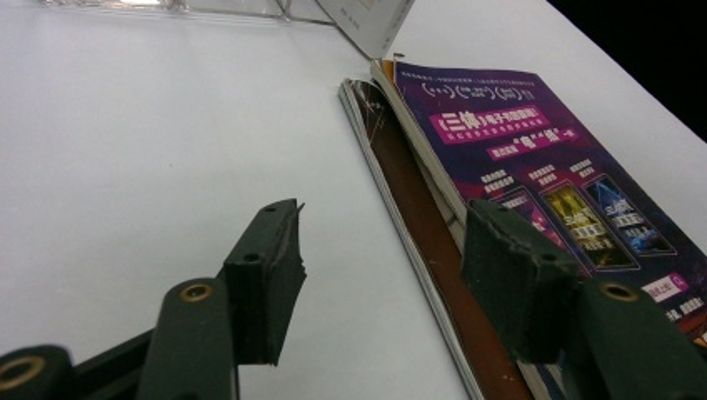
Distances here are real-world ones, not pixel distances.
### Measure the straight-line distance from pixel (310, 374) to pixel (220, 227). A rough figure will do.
8 cm

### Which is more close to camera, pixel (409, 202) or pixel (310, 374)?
pixel (310, 374)

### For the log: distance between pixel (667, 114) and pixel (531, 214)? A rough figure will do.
41 cm

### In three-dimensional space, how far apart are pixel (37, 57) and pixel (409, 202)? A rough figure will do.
22 cm

